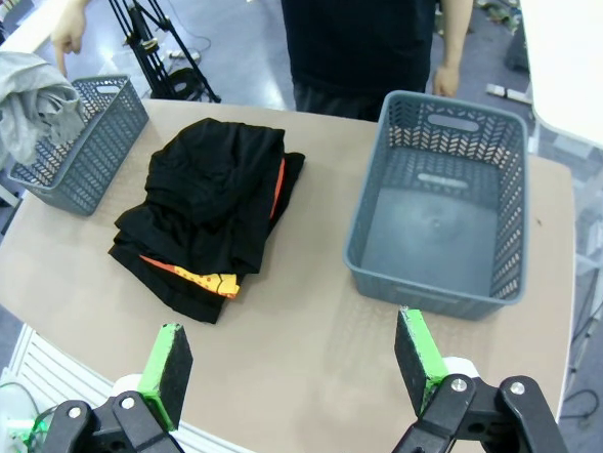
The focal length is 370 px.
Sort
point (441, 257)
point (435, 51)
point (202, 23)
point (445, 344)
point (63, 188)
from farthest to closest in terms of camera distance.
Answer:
point (202, 23)
point (435, 51)
point (63, 188)
point (441, 257)
point (445, 344)

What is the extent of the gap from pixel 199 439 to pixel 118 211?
0.465 m

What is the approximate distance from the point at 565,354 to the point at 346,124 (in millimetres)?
556

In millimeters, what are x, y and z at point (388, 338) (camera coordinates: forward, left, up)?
(499, -122, -158)

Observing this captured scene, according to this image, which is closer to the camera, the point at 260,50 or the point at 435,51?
the point at 435,51

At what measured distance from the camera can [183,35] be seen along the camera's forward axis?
254.8 centimetres

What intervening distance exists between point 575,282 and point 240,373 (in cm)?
149.7

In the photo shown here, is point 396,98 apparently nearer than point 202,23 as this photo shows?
Yes

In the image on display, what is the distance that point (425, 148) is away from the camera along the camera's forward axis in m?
0.626

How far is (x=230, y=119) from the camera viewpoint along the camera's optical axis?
2.449 ft

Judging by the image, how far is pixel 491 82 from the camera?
186.8 centimetres

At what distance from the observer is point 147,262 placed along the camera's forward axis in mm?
581

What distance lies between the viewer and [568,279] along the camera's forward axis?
1.592 ft

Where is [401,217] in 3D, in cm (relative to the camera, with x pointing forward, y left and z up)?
(58.0, -16.0, 1.4)

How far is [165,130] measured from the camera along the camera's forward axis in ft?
2.522

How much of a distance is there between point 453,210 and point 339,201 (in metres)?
0.189

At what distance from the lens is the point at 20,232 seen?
72.1 cm

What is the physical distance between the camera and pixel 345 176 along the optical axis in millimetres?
635

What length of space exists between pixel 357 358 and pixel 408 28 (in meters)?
0.633

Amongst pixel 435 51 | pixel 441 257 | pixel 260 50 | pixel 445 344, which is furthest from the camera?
pixel 260 50

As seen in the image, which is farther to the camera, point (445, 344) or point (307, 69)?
point (307, 69)

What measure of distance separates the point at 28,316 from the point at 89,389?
208mm

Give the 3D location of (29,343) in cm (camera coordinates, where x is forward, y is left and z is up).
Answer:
(74.3, 70.2, -29.9)
